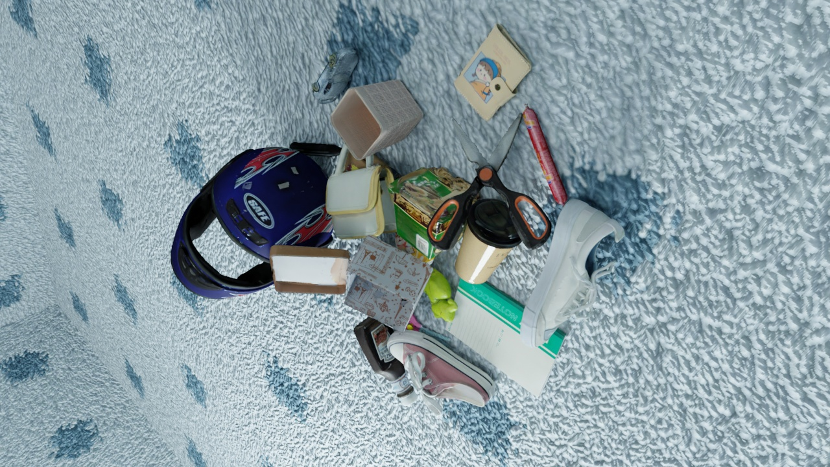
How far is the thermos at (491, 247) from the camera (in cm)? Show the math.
Opposite edges: (500, 199), (477, 284)
Actual size parallel to the image plane ≈ 13.6 cm
Apparent size = √((500 - 477)² + (284 - 199)²) = 88 px
Focal length ≈ 600 px
Distance from the camera = focal length × actual size / apparent size = 600 × 13.6 / 88 = 92.7 cm
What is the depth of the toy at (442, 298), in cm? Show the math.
Opposite edges: (432, 270), (452, 320)
Actual size parallel to the image plane ≈ 9.8 cm
Apparent size = √((452 - 432)² + (320 - 270)²) = 54 px
Distance from the camera = focal length × actual size / apparent size = 600 × 9.8 / 54 = 108.9 cm
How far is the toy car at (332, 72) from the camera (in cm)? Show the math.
Opposite edges: (352, 48), (319, 103)
Actual size parallel to the image plane ≈ 11.2 cm
Apparent size = √((352 - 319)² + (103 - 48)²) = 64 px
Distance from the camera = focal length × actual size / apparent size = 600 × 11.2 / 64 = 105.0 cm
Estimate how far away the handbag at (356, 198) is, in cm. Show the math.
Opposite edges: (345, 145), (344, 239)
Actual size parallel to the image plane ≈ 16.3 cm
Apparent size = √((345 - 344)² + (239 - 145)²) = 94 px
Distance from the camera = focal length × actual size / apparent size = 600 × 16.3 / 94 = 104.0 cm
